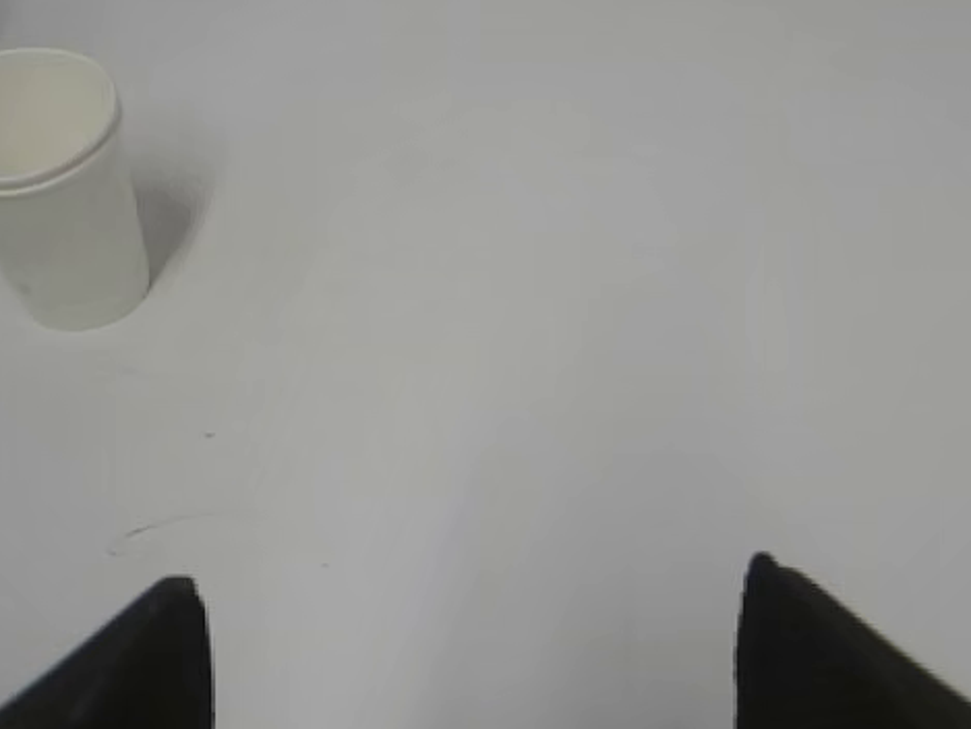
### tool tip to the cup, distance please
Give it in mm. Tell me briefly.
The straight-line distance between the gripper tips and the cup is 345 mm.

